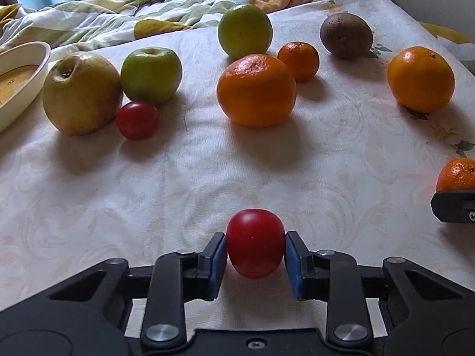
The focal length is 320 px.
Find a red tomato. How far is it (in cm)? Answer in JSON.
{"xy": [255, 242], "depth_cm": 13.6}
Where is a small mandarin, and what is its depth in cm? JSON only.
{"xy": [298, 61], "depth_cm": 24.9}
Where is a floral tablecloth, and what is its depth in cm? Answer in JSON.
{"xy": [85, 211], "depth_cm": 18.5}
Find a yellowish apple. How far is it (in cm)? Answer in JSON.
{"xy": [81, 93], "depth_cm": 20.6}
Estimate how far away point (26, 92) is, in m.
0.25
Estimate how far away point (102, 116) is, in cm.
22.5
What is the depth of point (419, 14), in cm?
91.3
